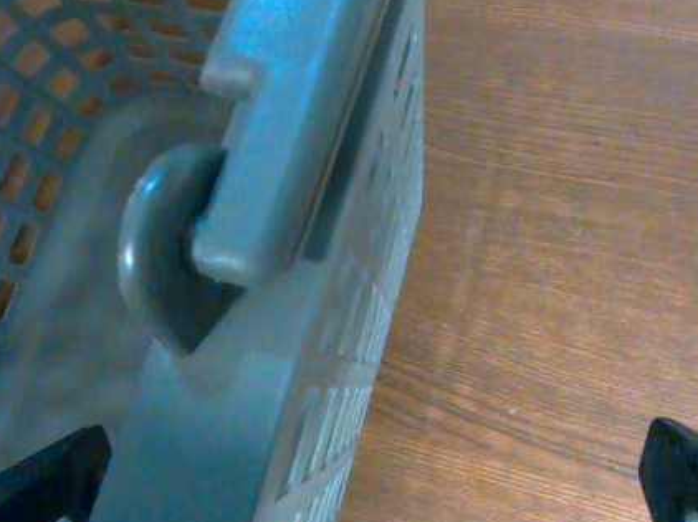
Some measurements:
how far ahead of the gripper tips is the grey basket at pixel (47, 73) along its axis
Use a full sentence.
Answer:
Ignoring sideways offset, the grey basket at pixel (47, 73) is ahead of the fingertips along the gripper's axis by 266 mm.
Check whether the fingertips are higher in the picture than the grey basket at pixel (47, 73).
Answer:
No.
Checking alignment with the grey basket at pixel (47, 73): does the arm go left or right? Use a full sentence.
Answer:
Relative to the end effector, the grey basket at pixel (47, 73) falls on the left.
